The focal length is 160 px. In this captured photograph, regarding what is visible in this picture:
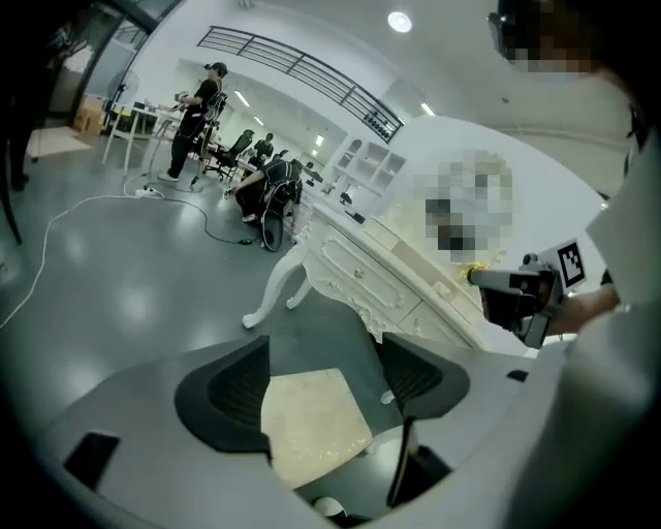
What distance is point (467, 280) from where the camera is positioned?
0.56 m

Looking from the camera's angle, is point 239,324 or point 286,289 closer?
point 239,324

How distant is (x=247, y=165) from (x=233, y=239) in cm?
263.2

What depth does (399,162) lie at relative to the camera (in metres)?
1.89

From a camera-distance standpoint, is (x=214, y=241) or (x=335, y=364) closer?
(x=335, y=364)

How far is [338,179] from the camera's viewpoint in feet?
7.66

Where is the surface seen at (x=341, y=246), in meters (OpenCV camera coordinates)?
(0.038, -0.050, 0.505)

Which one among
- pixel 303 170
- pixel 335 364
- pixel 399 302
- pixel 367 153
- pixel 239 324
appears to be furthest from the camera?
pixel 303 170

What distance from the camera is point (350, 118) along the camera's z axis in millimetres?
2879

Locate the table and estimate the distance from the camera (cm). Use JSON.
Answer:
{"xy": [381, 274], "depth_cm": 47.7}

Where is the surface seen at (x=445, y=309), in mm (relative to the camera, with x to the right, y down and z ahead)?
(344, 141, 391)

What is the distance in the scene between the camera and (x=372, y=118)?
3.02 meters

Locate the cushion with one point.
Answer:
(311,417)

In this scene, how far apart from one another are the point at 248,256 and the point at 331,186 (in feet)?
5.87

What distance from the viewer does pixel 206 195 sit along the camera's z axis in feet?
5.53

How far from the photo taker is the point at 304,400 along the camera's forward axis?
294 mm

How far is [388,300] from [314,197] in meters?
1.94

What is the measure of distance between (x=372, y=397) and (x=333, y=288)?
36.08 inches

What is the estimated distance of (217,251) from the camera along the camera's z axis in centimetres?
109.8
